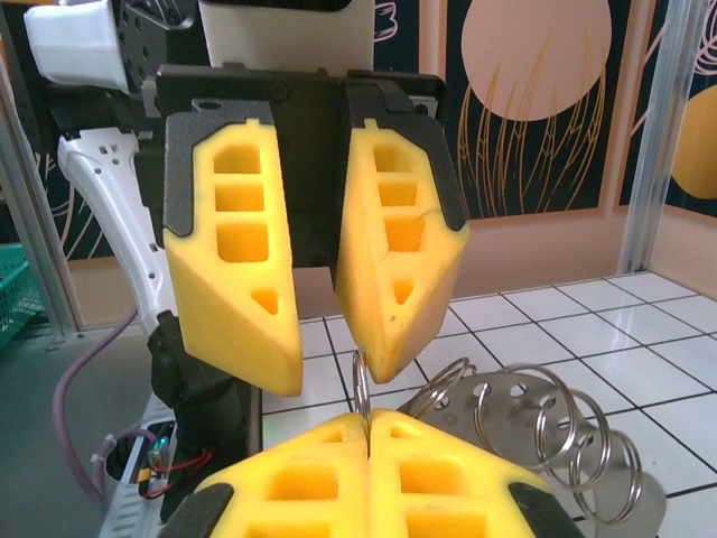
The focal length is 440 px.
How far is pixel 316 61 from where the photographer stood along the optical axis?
14.1 centimetres

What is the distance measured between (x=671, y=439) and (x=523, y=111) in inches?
20.68

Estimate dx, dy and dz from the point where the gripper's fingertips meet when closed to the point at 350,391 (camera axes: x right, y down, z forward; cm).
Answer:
(-1.2, 10.5, 42.9)

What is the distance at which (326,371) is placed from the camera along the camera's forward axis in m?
0.564

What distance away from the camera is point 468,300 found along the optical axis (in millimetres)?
728

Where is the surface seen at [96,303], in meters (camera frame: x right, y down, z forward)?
(-0.412, 0.047, 0.693)

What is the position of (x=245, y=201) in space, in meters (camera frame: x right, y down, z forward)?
(-0.026, -0.017, 0.103)

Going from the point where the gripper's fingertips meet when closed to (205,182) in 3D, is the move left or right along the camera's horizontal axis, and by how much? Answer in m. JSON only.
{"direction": "left", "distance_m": 0.036}

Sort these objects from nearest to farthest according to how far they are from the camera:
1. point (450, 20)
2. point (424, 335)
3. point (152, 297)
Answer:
point (424, 335), point (152, 297), point (450, 20)

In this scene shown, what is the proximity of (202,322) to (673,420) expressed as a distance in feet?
1.735

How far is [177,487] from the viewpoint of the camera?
39.3 centimetres

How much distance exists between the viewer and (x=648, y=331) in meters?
0.617

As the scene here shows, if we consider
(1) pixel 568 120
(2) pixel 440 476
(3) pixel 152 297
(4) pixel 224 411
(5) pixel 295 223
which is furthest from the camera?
(1) pixel 568 120

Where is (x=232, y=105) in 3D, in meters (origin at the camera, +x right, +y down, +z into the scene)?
(-0.034, -0.046, 0.120)

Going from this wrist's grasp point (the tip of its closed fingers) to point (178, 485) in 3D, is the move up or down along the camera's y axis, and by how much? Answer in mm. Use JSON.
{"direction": "down", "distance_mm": 156}

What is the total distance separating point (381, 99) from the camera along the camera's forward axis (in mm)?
129

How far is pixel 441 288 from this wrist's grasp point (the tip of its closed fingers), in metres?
0.036

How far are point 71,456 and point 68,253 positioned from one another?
451 millimetres

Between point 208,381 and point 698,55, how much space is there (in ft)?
2.874

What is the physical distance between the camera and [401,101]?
130 millimetres

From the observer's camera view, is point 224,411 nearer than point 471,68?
Yes

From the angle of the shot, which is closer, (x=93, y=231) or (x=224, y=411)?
(x=224, y=411)

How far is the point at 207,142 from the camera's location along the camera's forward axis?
0.107 m

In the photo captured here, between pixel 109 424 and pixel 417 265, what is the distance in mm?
515

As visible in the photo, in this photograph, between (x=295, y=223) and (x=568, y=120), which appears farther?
(x=568, y=120)

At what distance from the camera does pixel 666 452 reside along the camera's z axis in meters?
0.416

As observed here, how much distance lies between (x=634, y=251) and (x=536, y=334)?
39.2cm
